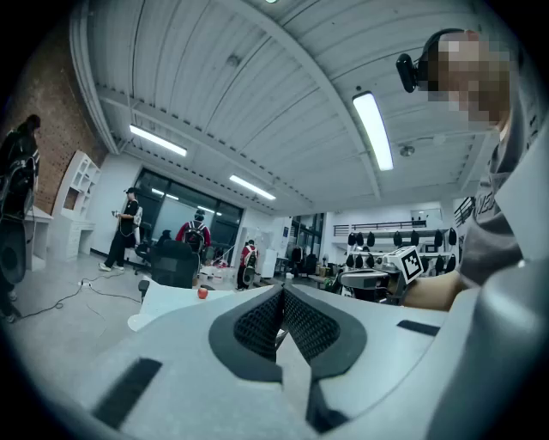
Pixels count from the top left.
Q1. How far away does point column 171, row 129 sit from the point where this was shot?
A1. Approx. 1.52 m.

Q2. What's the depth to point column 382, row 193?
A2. Approx. 2.67 m.

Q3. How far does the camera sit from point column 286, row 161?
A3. Approx. 2.43 m.

